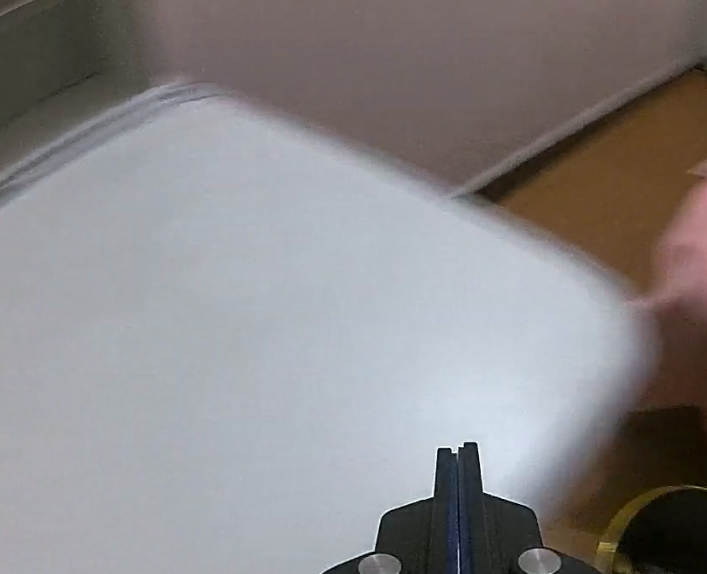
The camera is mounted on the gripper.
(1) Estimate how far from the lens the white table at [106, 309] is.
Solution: ~9.4 in.
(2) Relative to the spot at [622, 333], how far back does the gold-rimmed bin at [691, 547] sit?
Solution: ~12.8 in.
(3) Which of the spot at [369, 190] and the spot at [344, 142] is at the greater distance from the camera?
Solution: The spot at [344, 142].
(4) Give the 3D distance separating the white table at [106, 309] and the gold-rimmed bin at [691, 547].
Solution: ~27.8 in.
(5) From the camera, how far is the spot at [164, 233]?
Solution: ~10.9 in.
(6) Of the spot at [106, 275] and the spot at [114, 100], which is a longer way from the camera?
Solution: The spot at [114, 100].
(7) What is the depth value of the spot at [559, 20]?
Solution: ~46.0 in.
